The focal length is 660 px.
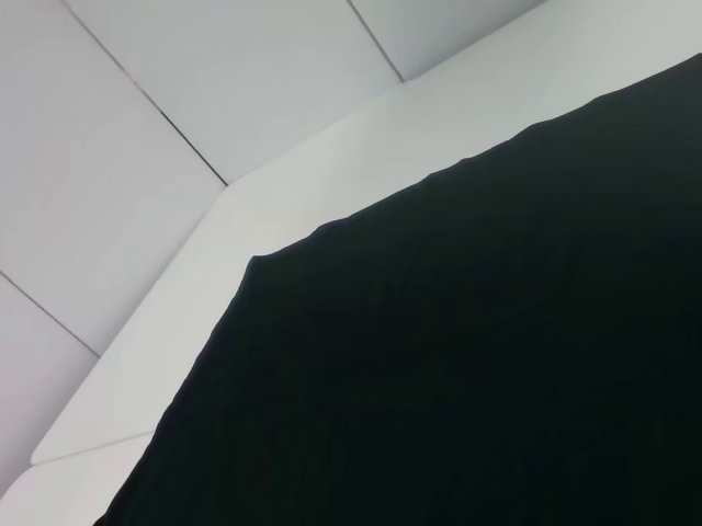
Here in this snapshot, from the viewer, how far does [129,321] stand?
3.095ft

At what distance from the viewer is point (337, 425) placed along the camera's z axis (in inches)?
17.48

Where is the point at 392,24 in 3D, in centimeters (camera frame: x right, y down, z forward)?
(4.6, -32.3, 89.6)

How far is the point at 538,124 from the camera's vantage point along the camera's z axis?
58.4cm

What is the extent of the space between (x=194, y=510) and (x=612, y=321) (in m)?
0.313

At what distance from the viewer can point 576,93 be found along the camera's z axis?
1.927 feet

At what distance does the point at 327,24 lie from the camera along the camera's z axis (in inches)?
35.96

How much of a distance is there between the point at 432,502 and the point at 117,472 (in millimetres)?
374

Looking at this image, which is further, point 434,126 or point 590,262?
point 434,126

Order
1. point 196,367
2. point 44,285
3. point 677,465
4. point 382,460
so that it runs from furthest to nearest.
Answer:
1. point 44,285
2. point 196,367
3. point 382,460
4. point 677,465

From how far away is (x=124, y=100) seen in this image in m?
1.032

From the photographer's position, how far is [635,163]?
0.450 m

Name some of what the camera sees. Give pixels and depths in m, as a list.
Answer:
- white table (166, 330): 0.818 m
- shirt (494, 351): 0.399 m

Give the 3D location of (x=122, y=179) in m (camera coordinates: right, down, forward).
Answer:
(-0.360, -0.132, 1.024)

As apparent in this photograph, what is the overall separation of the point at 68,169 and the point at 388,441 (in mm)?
759

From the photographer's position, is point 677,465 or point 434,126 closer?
point 677,465

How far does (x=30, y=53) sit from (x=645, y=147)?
843 millimetres

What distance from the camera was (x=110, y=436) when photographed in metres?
0.682
